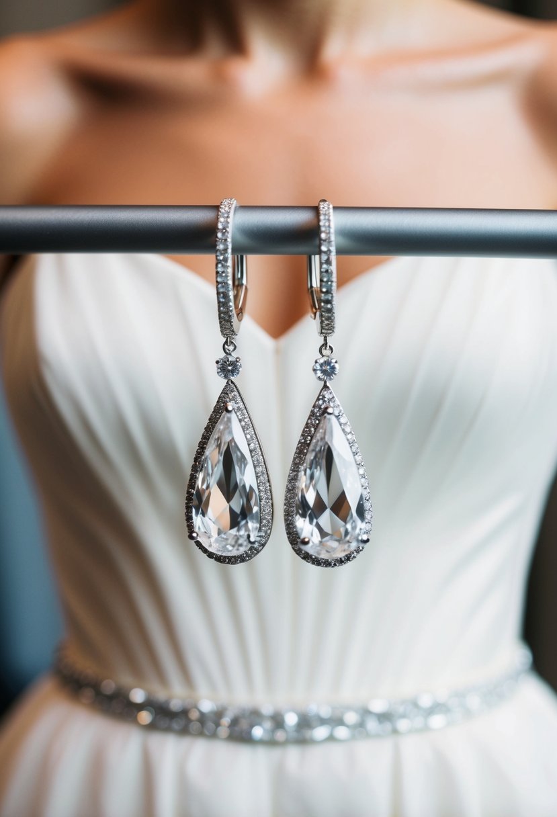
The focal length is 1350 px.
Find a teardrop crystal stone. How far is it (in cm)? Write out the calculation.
Pixel: (228, 485)
Edge pixels: (228, 381), (230, 562)
Size in pixels = sqrt((230 - 228)**2 + (562 - 381)**2) = 181 px
Actual size ~ 2.2 cm
Depth = focal length * actual size / size in pixels = 1350 * 2.2 / 181 = 16.4 cm
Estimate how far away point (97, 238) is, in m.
0.157
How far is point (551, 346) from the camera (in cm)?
23.7
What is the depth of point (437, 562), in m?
0.242
